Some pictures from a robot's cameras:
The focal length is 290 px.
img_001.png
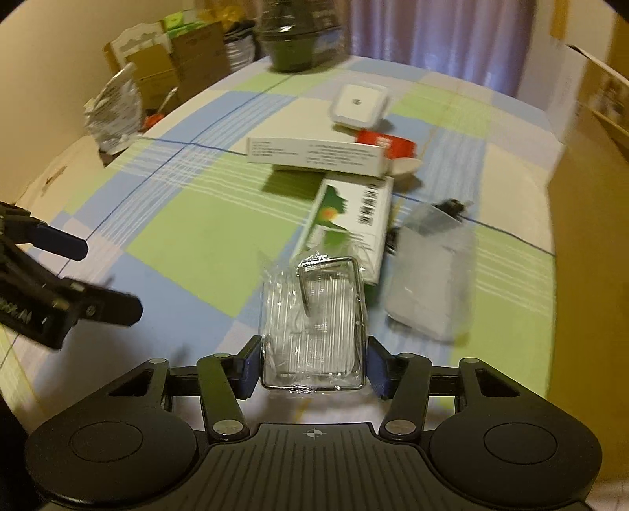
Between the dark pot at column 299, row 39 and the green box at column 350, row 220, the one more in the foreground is the green box.
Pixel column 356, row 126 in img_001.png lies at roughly 0.312 m from the camera.
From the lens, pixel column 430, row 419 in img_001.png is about 0.153 m away.
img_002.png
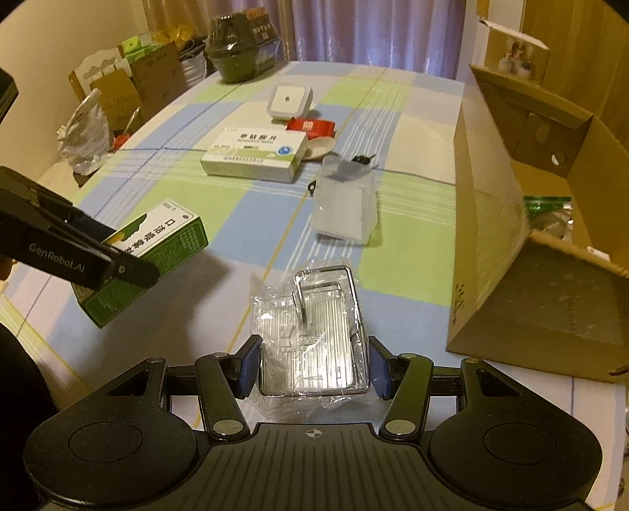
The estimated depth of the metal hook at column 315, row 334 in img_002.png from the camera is 0.144 m.
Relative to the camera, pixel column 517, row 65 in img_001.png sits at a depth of 0.837 m.
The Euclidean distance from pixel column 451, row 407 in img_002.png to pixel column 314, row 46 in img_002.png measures 1.644 m.
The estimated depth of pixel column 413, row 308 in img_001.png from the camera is 0.199 m.
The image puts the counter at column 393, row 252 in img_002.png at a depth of 0.264 m.
